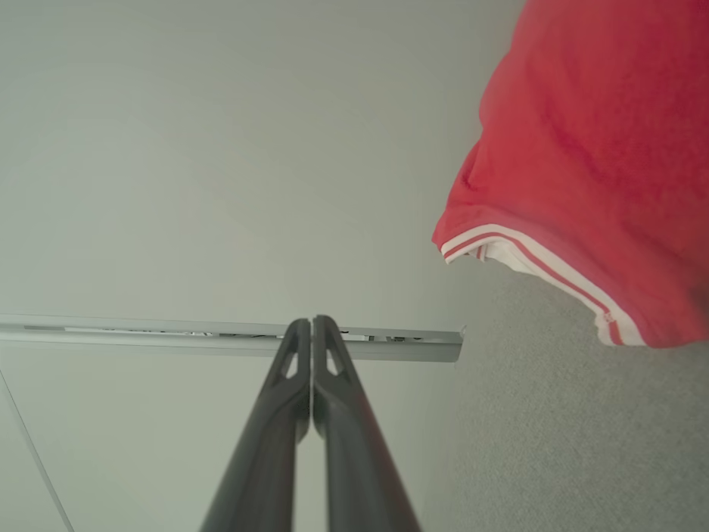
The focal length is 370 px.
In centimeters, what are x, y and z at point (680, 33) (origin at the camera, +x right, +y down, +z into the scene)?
(11.7, -8.4, 14.8)

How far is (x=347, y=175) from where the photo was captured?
618 millimetres

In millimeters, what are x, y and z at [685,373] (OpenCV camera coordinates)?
(140, 46, 168)

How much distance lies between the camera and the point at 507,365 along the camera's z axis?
1.043 ft

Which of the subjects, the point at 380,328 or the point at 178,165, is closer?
the point at 178,165

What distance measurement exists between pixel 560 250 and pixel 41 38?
2.385 feet

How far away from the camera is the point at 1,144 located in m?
0.566

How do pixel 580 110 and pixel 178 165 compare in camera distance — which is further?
pixel 178 165

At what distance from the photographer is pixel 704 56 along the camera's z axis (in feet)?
0.471

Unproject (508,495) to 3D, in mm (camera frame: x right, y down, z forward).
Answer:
(119, 179, 289)

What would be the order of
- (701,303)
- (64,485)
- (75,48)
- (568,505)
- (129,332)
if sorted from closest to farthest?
(701,303)
(568,505)
(75,48)
(129,332)
(64,485)

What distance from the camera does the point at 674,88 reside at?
151 millimetres

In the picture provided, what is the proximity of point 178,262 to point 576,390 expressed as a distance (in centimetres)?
63.9

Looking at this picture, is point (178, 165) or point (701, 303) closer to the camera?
point (701, 303)

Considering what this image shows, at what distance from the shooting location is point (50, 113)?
1.817 feet

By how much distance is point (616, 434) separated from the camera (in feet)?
0.650

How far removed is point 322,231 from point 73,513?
3.695 ft

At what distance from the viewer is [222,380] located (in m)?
0.760

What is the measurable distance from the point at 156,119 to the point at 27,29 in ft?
0.704

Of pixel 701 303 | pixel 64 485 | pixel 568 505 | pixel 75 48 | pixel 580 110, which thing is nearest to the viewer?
pixel 701 303

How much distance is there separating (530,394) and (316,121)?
47.8 centimetres

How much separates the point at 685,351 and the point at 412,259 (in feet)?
1.676

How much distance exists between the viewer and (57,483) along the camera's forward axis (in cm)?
87.9
